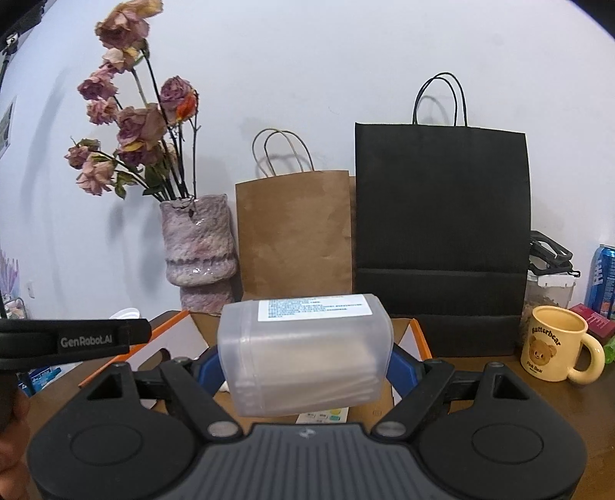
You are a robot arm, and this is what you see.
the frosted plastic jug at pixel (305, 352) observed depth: 10 centimetres
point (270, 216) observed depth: 46 centimetres
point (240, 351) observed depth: 10 centimetres
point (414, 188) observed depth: 35 centimetres
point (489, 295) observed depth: 34 centimetres
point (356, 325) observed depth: 11 centimetres
